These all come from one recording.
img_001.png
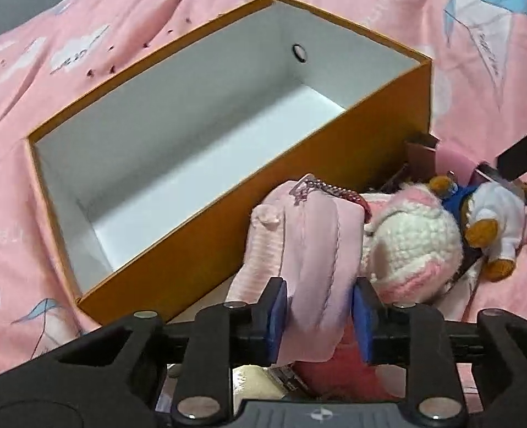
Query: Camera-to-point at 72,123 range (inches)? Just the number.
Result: 14.4
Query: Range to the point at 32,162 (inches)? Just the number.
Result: 12.4
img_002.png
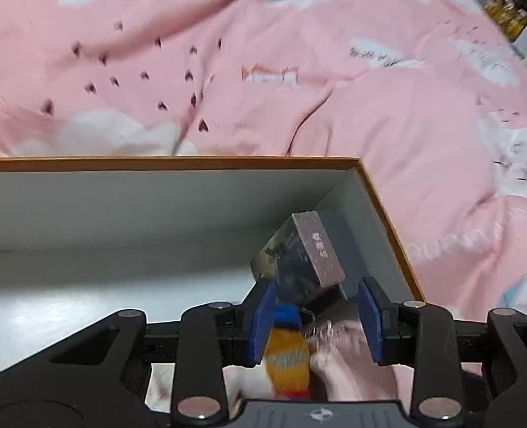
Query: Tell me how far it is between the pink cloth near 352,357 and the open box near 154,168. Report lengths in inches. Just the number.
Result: 7.0
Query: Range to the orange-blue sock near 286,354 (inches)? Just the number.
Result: 10.6
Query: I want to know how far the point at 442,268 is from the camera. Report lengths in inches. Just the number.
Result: 13.1
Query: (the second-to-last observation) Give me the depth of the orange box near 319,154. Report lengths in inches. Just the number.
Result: 10.4
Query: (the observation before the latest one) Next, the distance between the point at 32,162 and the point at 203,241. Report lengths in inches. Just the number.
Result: 7.4
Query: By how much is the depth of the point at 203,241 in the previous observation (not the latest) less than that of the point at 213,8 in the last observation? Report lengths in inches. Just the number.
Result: 11.8
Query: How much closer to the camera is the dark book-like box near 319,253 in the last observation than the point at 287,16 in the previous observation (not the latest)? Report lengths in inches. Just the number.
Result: 4.5
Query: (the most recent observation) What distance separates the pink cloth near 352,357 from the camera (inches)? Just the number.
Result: 10.2
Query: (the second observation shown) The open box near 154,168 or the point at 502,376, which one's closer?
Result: point at 502,376
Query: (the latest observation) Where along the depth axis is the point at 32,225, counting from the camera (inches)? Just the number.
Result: 10.3
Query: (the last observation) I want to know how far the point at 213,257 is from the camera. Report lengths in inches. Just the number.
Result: 14.0
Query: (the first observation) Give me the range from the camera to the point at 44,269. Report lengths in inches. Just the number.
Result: 13.4
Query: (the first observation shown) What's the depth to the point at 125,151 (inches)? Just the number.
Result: 16.7
